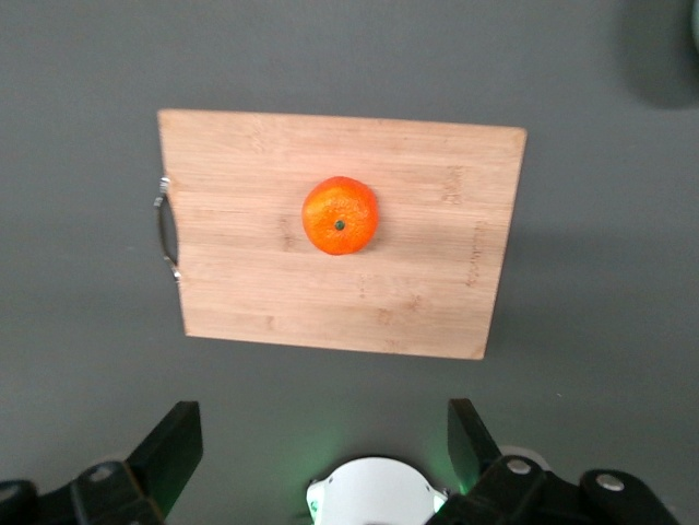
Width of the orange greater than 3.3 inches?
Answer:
No
